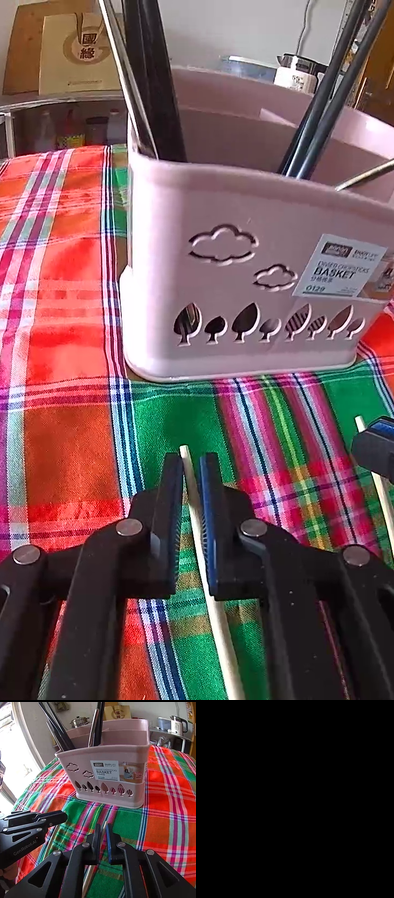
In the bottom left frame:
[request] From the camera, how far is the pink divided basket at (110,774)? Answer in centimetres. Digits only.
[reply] 12.5
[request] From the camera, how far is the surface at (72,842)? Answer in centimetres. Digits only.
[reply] 14.0
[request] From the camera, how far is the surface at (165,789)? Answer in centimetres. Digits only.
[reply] 16.2
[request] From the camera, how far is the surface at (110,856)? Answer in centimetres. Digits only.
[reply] 6.7
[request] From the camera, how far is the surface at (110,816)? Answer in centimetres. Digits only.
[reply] 15.6
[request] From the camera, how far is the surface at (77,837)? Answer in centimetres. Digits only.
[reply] 14.4
